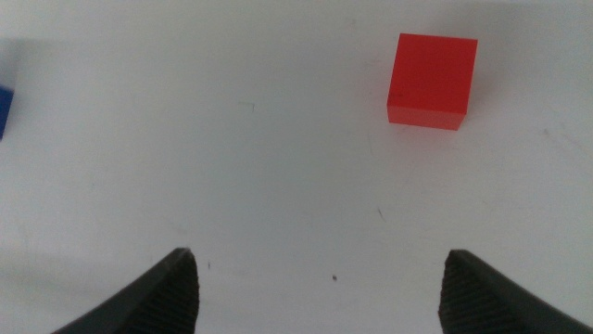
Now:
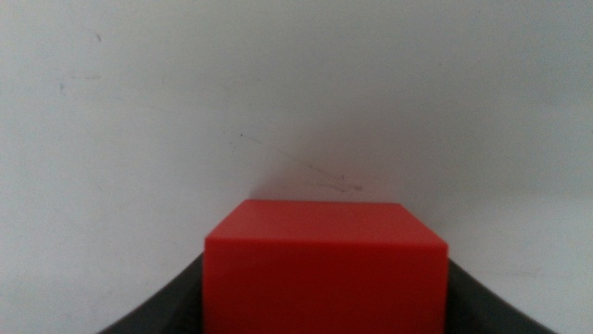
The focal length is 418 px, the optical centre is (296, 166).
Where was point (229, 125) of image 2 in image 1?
[153, 218]
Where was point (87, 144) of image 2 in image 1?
[105, 222]
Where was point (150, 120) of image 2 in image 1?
[127, 214]
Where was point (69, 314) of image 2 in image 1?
[89, 287]
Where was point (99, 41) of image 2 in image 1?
[114, 185]
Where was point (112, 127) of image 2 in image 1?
[114, 216]
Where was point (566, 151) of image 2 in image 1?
[274, 238]
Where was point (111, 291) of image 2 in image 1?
[105, 280]
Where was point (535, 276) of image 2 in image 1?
[260, 289]
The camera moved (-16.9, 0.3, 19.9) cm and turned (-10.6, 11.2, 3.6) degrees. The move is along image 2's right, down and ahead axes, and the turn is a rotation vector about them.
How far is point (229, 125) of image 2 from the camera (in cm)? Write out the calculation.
In image 1: (153, 218)
Lens distortion: small
Corrected for the turn = (153, 218) rotated by (10.6, -11.2, -3.6) degrees = (57, 154)
Disparity in x = 57 - 229 = -172 px
Pixels from centre = 57 - 296 = -239 px
Depth = (focal length * move right - pixels from centre * move ahead) / disparity = (418 * (-16.9) - (-239) * 19.9) / (-172) = (-7064.2 - (-4756.1)) / (-172) = -2308.1 / (-172) = 13.4 cm
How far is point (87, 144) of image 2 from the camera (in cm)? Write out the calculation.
In image 1: (105, 222)
Lens distortion: small
Corrected for the turn = (105, 222) rotated by (10.6, -11.2, -3.6) degrees = (0, 162)
Disparity in x = 0 - 87 = -87 px
Pixels from centre = 0 - 296 = -296 px
Depth = (focal length * move right - pixels from centre * move ahead) / disparity = (418 * (-16.9) - (-296) * 19.9) / (-87) = (-7064.2 - (-5890.4)) / (-87) = -1173.8 / (-87) = 13.5 cm
